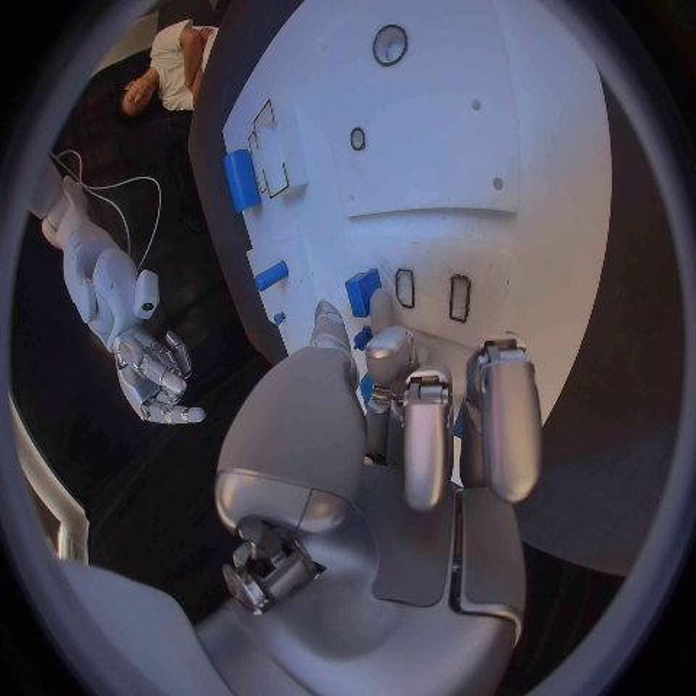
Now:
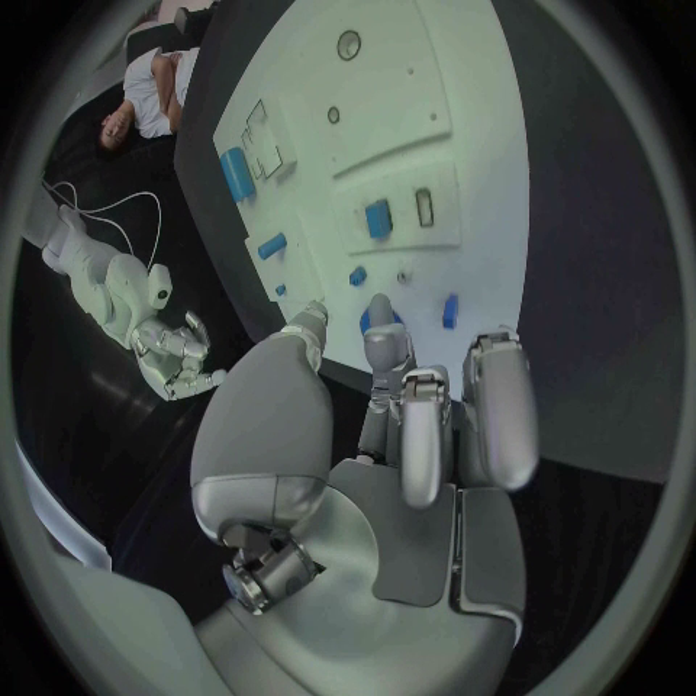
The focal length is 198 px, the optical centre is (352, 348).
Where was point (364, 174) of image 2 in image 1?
[388, 227]
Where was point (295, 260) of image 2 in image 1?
[296, 294]
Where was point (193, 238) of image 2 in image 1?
[204, 223]
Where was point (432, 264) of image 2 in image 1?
[453, 358]
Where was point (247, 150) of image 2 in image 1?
[253, 156]
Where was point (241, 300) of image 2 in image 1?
[242, 304]
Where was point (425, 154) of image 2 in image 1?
[474, 228]
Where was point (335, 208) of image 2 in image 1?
[347, 256]
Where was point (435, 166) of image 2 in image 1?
[485, 251]
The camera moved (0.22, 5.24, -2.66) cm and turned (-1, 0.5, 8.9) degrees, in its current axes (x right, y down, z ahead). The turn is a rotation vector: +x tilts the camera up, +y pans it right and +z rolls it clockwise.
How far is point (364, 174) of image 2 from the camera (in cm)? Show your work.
Match in image 1: (388, 227)
Lens distortion: too large to triangulate
Depth ~ 15.0 cm
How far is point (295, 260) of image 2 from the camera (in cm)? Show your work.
Match in image 1: (296, 294)
Lens distortion: too large to triangulate
Depth ~ 25.2 cm
